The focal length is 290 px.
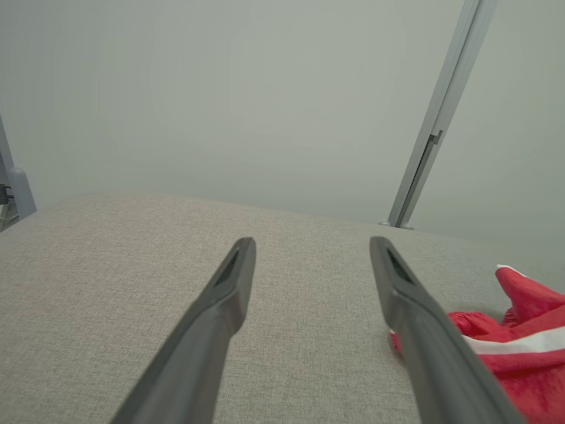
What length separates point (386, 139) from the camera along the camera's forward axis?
25.76 inches

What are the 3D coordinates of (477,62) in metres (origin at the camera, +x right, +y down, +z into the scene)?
(0.421, -0.327, 0.570)

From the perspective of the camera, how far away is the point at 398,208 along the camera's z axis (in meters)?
0.74

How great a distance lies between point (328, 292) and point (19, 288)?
0.28 metres

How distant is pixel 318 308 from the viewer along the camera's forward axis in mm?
279

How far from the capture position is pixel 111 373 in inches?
8.42

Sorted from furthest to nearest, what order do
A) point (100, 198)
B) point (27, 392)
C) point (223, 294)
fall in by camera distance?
1. point (100, 198)
2. point (27, 392)
3. point (223, 294)

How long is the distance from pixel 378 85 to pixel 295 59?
7.29 inches

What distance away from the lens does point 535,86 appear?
57.4cm

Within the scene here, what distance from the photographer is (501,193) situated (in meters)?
0.70

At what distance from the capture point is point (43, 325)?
24.4cm

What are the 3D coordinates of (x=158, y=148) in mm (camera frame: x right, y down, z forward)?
(-280, -145, 689)

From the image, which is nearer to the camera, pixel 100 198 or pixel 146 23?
pixel 100 198

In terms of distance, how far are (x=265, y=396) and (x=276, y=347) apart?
3.8 centimetres

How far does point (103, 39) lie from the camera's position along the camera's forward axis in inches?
22.97

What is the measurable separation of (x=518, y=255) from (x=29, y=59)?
987 millimetres

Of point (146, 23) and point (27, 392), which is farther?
point (146, 23)

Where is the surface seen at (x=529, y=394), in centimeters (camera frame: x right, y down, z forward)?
(17.0, 12.8, 17.9)

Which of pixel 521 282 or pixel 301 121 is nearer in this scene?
pixel 521 282

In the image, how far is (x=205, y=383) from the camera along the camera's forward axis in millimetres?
66

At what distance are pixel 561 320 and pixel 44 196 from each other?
38.71 inches

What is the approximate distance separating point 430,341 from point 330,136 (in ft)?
2.08

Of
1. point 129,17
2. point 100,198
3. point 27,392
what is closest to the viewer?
point 27,392
